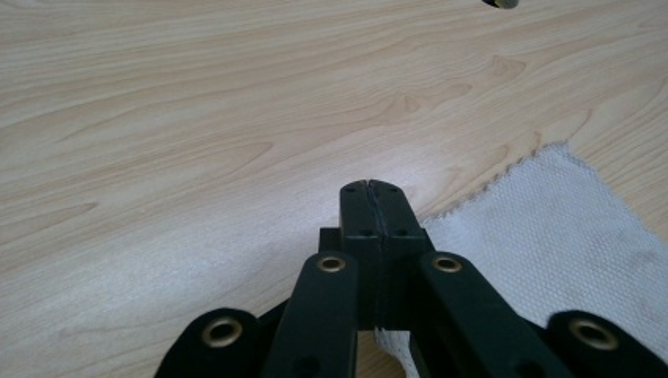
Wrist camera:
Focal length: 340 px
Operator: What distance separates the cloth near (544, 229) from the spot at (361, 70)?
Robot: 16.5 cm
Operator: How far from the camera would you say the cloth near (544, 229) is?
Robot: 21.3 cm
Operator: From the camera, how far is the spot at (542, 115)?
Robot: 26.3 cm
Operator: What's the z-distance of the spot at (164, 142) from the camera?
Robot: 20.0 cm
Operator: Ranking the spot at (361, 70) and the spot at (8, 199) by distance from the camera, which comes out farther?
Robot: The spot at (361, 70)
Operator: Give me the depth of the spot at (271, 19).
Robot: 26.6 cm
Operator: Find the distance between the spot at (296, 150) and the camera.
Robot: 21.2 cm
